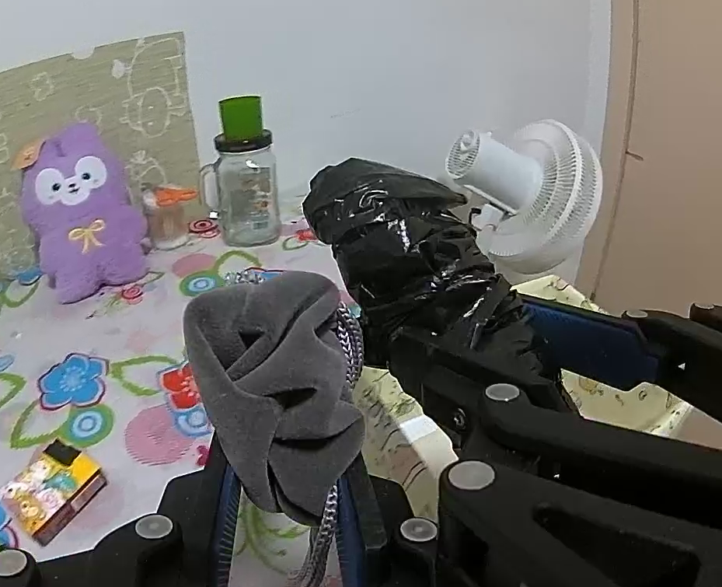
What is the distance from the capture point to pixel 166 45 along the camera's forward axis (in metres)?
0.552

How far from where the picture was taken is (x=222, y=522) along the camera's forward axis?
7.6 centimetres

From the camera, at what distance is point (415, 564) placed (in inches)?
2.61

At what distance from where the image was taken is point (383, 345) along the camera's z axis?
0.144 metres

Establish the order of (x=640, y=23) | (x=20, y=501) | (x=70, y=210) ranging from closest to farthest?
(x=20, y=501), (x=70, y=210), (x=640, y=23)

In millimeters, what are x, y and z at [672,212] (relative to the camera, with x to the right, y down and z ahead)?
(798, -206, 1012)

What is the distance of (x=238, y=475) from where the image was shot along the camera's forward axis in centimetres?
9.0

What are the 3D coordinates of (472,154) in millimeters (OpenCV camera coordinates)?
(189, -228, 757)

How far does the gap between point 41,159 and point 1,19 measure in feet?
0.684

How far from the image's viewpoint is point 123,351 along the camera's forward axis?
0.423 metres

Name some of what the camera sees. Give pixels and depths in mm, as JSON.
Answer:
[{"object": "grey pouch", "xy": [275, 385], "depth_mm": 88}]

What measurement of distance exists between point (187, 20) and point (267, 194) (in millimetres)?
280

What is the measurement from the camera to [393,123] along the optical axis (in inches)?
32.28

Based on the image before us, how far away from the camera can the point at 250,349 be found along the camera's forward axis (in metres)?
0.090

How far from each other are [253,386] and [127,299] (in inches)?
18.86

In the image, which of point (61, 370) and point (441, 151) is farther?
point (441, 151)

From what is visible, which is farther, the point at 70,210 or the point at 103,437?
the point at 70,210

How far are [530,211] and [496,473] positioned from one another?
0.804 m
